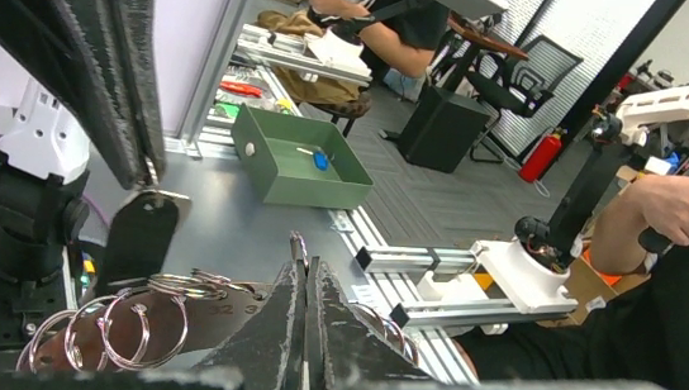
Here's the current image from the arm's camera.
**Of the spot at column 571, row 151 and the spot at column 364, row 238, which is a longer way from the camera?**
spot at column 571, row 151

**Tell me which of the spot at column 196, row 181 and the spot at column 565, row 27 sits nearer to the lens.**
spot at column 196, row 181

**In the actual world, the spot at column 565, row 27 is how far from the spot at column 364, row 238? (in metres) A rough figure will do.**
3.9

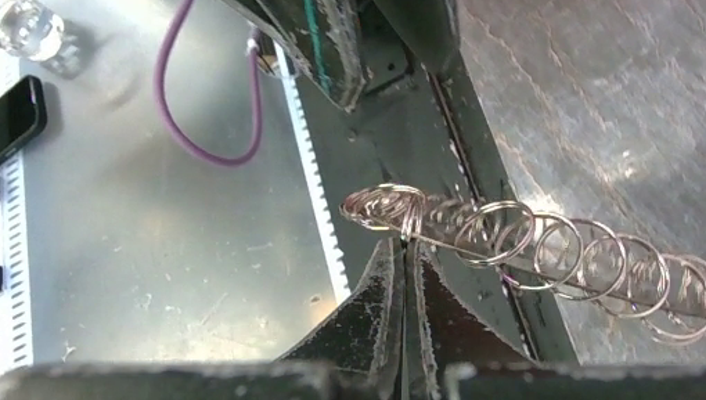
**Tell me which of the spot at column 2, row 11 and the spot at column 499, row 79 sits nearer to the lens.**
spot at column 499, row 79

**In the actual world, the spot at column 499, row 79 is how far from the spot at column 204, row 51? (in metres) A rough figure will do.**
0.3

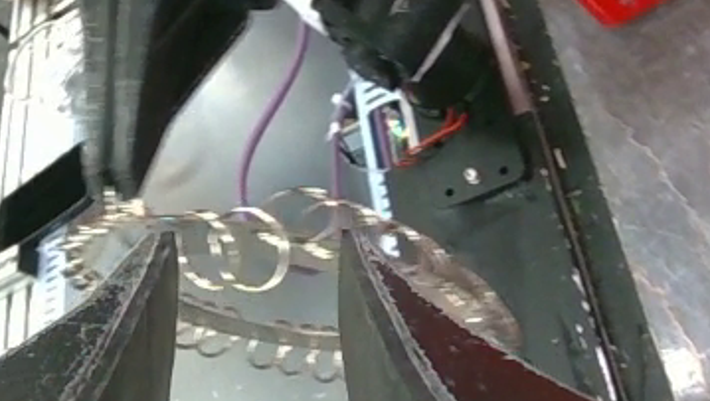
**Tell me which of the spot at column 149, row 74 and the spot at column 532, row 170 sits nearer to the lens.**
spot at column 149, row 74

**In the actual world, the spot at column 167, row 315 is how far from the spot at column 149, row 74? (in metres) A rough figure will do.**
0.1

